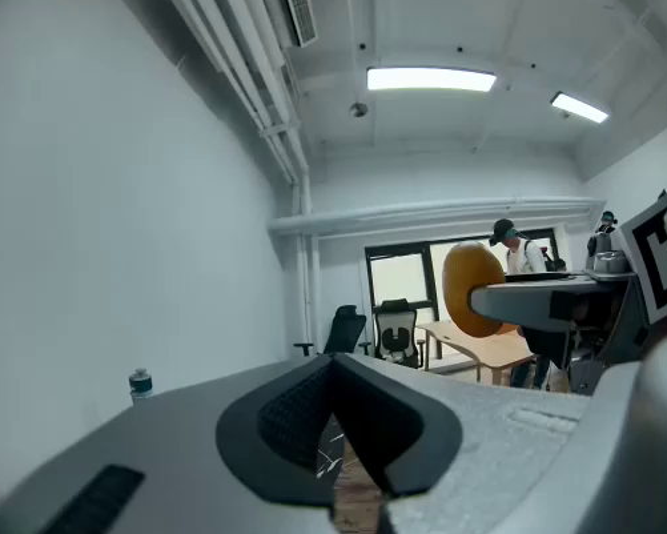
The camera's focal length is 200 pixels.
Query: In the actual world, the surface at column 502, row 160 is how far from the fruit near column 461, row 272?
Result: 12.9 ft
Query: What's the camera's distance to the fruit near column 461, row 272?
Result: 0.5 ft
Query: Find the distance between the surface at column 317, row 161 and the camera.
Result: 8.7 ft
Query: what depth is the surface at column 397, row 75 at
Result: 3.9 ft
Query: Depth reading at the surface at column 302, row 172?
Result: 7.6 ft
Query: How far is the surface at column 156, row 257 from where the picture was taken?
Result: 2.8 ft
